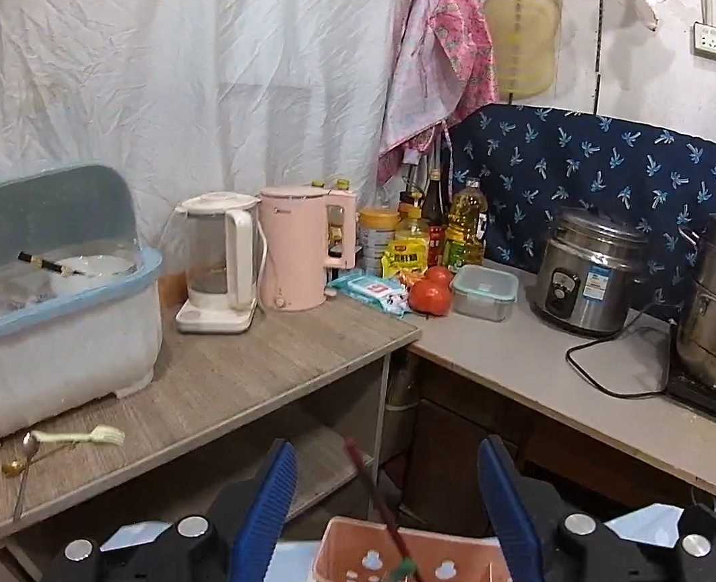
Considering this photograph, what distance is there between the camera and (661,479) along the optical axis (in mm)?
522

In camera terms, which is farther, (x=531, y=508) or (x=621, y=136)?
(x=621, y=136)

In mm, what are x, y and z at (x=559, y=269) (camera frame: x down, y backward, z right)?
(-55, -835, 439)

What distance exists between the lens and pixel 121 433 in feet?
1.435

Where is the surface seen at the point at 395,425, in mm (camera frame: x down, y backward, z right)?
(329, -980, 90)

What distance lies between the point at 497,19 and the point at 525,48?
0.154 meters

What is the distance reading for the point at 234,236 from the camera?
0.662 metres

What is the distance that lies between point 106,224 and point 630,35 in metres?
1.380

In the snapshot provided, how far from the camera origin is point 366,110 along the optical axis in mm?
1040

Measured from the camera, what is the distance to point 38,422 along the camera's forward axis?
1.389 ft

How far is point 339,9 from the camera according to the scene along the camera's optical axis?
34.38 inches

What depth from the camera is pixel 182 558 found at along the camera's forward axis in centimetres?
6.2

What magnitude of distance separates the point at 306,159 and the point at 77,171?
0.595 meters

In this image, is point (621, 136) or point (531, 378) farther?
point (621, 136)

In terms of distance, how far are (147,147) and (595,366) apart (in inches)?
37.76

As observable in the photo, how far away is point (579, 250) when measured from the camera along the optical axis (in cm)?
79.6

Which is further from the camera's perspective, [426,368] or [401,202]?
[401,202]

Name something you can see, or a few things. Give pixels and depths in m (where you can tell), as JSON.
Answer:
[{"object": "blue dish box", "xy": [28, 317], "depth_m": 0.356}, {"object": "green fork", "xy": [79, 436], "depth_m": 0.418}, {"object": "green-tipped stick", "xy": [395, 576]}, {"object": "grey counter", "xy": [250, 371], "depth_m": 0.608}, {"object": "rice cooker", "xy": [591, 277], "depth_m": 0.786}, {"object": "spoon", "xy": [29, 444]}]
